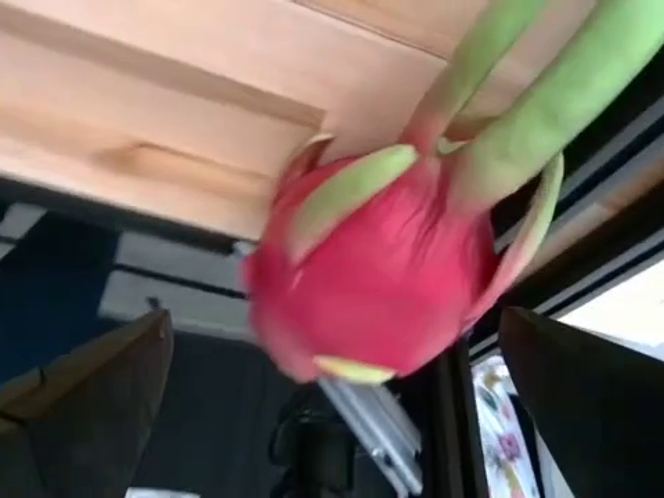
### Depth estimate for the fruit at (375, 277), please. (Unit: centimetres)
15.8 cm

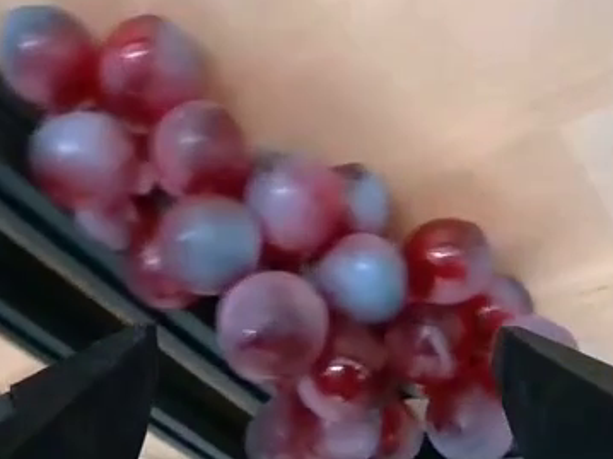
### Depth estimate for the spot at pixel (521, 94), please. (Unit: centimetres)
11.6 cm

